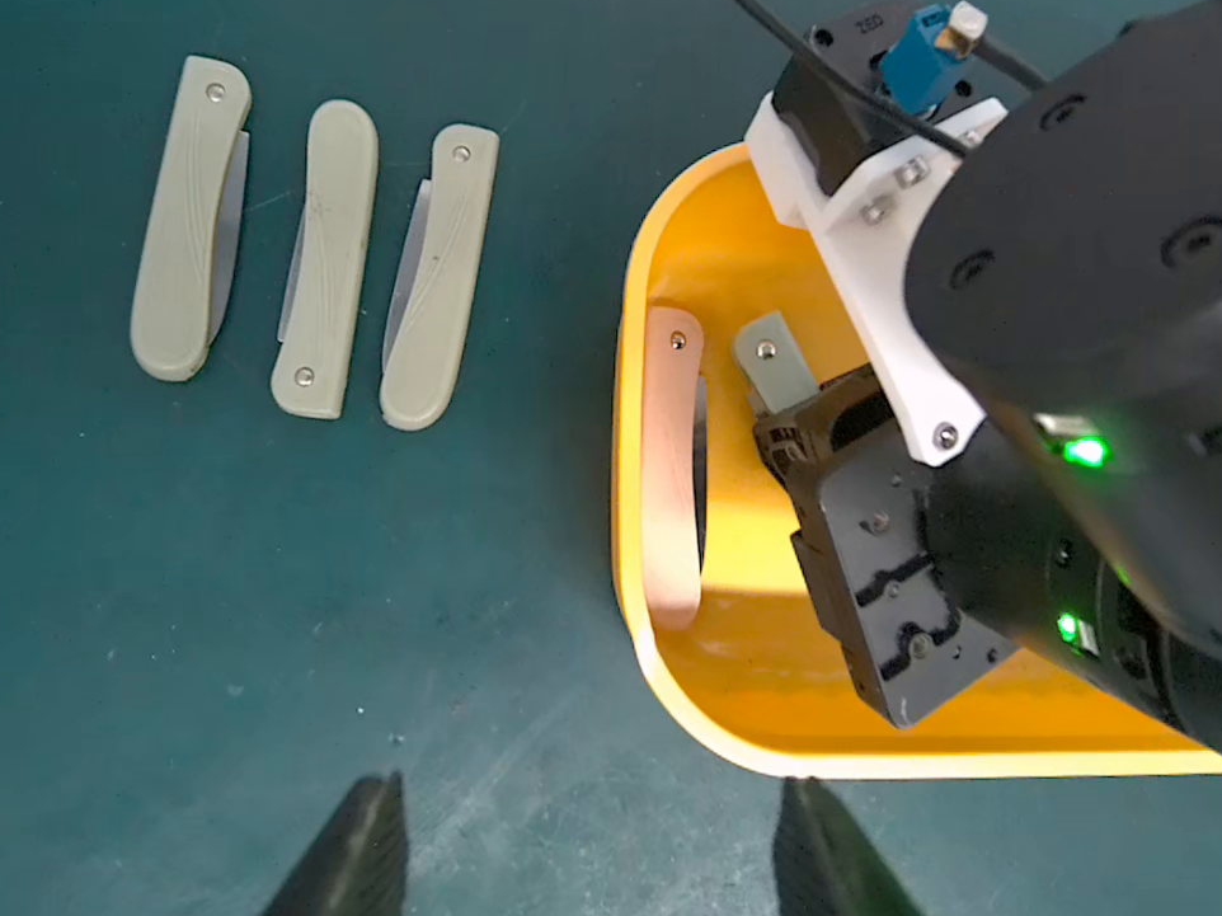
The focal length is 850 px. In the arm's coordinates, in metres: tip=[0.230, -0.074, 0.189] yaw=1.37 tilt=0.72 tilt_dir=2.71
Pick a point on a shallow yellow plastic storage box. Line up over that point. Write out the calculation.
Shallow yellow plastic storage box: pixel (741, 666)
Where the gripper would land: (485, 669)
Gap right in the image ≈ 0.078 m
Gap up in the image ≈ 0.001 m
Image right, in the arm's axes = (cos(yaw), sin(yaw)) = (cos(1.37), sin(1.37)) = (0.199, 0.980)
Image up, in the arm's axes = (-sin(yaw), cos(yaw)) = (-0.980, 0.199)
Move = gap right * image right + gap up * image up = 0.078 * (0.199, 0.980) + 0.001 * (-0.980, 0.199) = (0.015, 0.077) m
Goal = tip + move = (0.230, -0.074) + (0.015, 0.077) = (0.245, 0.003) m
Length of the move = sqrt(0.015^2 + 0.077^2) = 0.078 m
Lined up before moving (within 0.02 m)? 0.078 >= 0.02, so no
